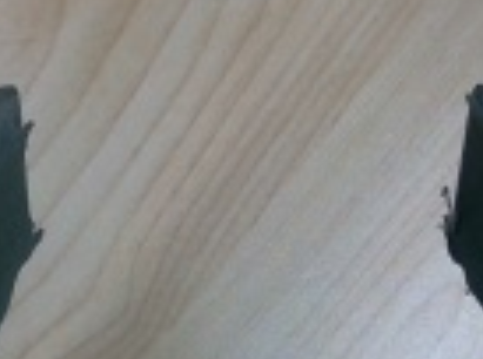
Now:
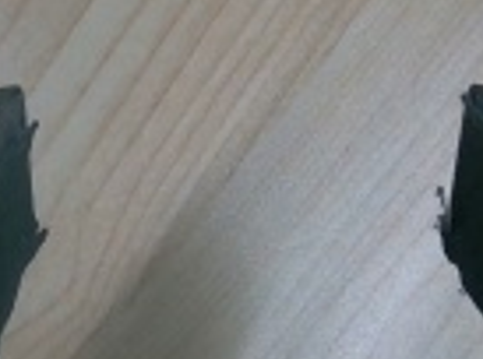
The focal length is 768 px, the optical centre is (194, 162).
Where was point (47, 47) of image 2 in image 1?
[106, 118]
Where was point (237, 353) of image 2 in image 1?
out of view
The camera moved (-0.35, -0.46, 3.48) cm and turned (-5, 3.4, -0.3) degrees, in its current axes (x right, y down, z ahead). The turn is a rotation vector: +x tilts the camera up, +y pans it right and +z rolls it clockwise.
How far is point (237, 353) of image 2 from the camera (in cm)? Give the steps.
Match in image 1: out of view, so can't triangulate
Depth by eye ≈ 14.2 cm
